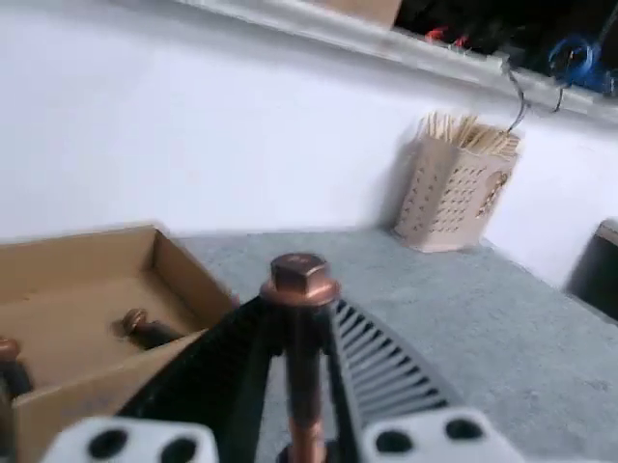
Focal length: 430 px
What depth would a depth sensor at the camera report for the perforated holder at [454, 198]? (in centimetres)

58.0 centimeters

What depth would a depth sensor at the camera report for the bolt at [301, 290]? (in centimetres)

11.1 centimeters

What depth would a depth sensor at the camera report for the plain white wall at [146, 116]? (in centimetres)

40.5 centimeters

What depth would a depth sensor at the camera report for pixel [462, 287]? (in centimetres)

56.0 centimeters

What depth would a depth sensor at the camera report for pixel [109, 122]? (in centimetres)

39.1 centimeters

